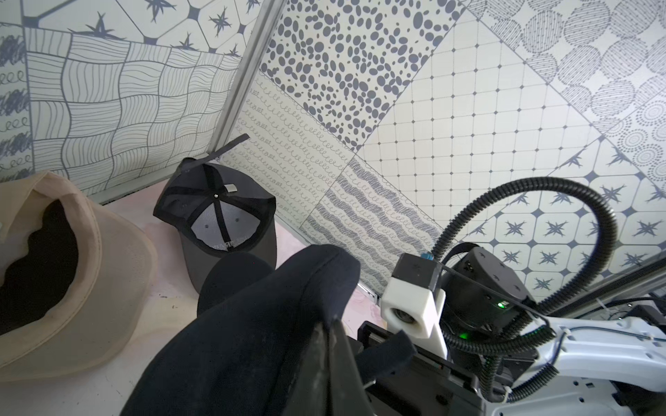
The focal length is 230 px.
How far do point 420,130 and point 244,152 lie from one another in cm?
49.7

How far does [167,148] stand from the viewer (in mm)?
537

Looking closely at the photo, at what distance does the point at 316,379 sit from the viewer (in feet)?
0.217

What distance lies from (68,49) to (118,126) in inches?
5.33

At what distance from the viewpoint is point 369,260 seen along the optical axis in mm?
736

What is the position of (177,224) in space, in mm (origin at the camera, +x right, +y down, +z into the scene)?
(-268, 37, 416)

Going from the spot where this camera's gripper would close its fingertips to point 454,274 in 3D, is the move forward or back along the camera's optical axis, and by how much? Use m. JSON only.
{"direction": "forward", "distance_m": 0.132}

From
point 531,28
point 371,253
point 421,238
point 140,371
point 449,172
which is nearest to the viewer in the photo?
point 140,371

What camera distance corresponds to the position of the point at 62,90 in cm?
29.4

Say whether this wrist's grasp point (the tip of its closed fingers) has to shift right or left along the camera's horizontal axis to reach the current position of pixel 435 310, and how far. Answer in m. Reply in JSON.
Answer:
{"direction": "right", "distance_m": 0.078}

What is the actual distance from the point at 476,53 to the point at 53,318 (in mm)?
752

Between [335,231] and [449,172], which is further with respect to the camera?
[335,231]

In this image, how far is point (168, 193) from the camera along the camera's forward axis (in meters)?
0.442

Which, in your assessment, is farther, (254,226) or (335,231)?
(335,231)

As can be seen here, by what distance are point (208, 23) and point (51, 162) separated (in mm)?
323

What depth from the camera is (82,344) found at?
0.279 metres

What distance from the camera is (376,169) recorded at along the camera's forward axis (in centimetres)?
61.2

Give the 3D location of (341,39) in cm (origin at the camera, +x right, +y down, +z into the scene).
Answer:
(2.9, -34.1, 52.1)

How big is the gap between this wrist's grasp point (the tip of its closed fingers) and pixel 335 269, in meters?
0.025

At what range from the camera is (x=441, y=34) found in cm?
46.5

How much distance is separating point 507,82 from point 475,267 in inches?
16.80

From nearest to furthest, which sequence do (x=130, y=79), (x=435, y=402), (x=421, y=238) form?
(x=435, y=402), (x=130, y=79), (x=421, y=238)

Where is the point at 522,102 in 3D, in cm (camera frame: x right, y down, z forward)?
(39.1, -18.8, 46.9)

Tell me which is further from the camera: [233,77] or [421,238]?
[421,238]

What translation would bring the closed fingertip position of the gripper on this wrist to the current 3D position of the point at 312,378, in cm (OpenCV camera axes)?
(-0.5, -0.3, -2.9)

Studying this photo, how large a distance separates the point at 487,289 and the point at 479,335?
0.162 ft

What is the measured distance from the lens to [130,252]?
343 mm
